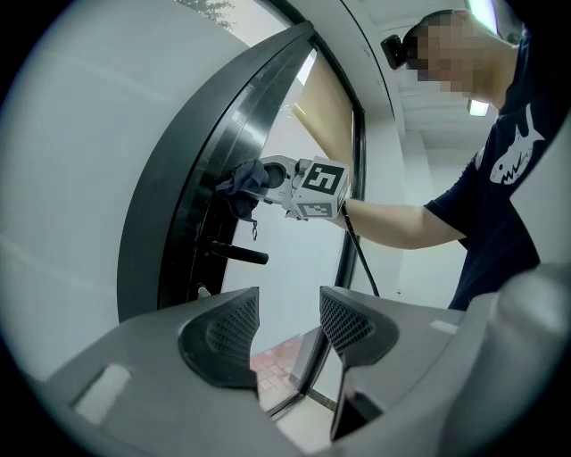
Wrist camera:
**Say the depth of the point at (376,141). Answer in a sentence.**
Seen from the camera, the point at (376,141) lies at a depth of 908mm.

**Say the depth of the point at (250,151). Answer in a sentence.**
Seen from the camera, the point at (250,151) lies at a depth of 292mm.

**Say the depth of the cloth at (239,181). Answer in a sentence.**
Seen from the camera, the cloth at (239,181) lies at a depth of 210mm.

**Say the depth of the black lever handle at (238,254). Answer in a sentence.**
Seen from the camera, the black lever handle at (238,254) lies at a depth of 228mm.

